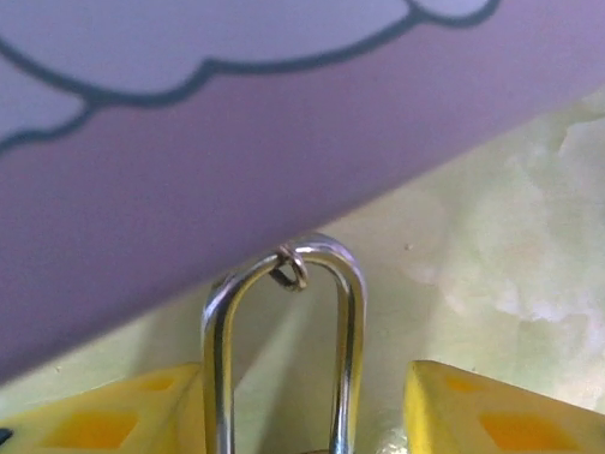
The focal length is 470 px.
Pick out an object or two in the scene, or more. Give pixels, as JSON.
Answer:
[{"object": "small wire ring", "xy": [293, 268]}]

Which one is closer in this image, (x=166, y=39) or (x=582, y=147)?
(x=166, y=39)

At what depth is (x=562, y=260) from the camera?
12.9cm

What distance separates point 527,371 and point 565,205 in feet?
0.156

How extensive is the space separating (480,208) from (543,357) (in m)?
0.042

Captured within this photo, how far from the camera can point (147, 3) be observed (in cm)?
2.8

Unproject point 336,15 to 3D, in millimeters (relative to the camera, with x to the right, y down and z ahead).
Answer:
(2, -14, 31)

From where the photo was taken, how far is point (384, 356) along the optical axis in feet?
0.359

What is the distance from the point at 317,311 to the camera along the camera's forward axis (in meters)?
0.106

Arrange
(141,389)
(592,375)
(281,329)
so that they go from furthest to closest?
(592,375), (281,329), (141,389)

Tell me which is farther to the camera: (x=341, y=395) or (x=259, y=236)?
(x=341, y=395)

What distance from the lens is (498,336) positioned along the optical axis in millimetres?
120

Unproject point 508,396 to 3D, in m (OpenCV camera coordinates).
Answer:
(0.032, 0.027, 0.075)

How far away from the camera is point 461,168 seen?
123mm

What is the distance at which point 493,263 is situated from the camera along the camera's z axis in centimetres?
12.2

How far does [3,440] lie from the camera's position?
63mm

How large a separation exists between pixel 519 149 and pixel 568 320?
48mm

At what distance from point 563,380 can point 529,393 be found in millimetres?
59
